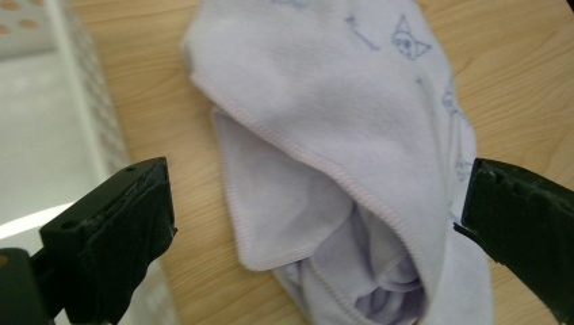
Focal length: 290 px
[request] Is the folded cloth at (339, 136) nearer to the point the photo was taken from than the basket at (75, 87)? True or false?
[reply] false
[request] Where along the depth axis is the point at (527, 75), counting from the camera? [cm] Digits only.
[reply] 27.9
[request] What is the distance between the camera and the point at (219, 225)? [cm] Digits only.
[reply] 19.8
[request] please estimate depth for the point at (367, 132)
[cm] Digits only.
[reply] 15.7
